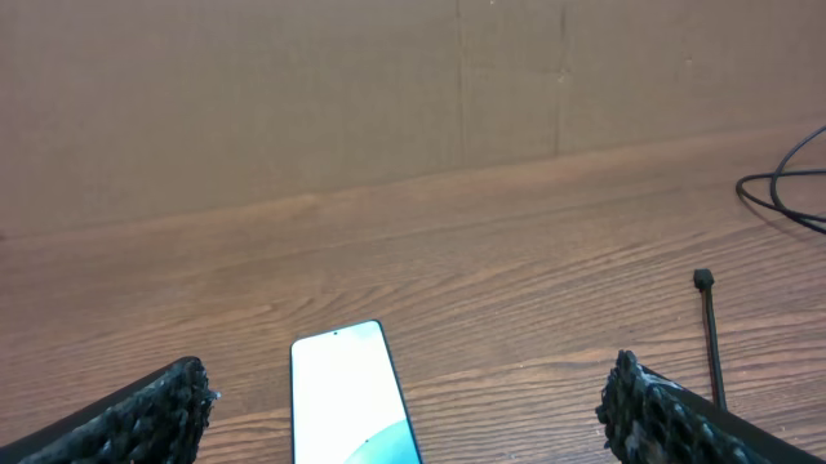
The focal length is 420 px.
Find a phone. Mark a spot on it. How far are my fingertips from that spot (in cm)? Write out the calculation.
Where the fingertips would meet: pixel (410, 381), depth ≈ 9.5 cm
Phone: pixel (351, 419), depth ≈ 27.0 cm
Ahead = object depth − fingertip depth = 27.0 − 9.5 = 17.5 cm
Right of the fingertips ≈ -3.9 cm
Down from the fingertips ≈ 8.7 cm
Distance = √(ahead² + right² + down²) = √(17.5² + (-3.9)² + 8.7²) = 19.9 cm
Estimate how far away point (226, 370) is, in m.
0.330
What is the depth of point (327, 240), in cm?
49.5
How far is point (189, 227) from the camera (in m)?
0.563
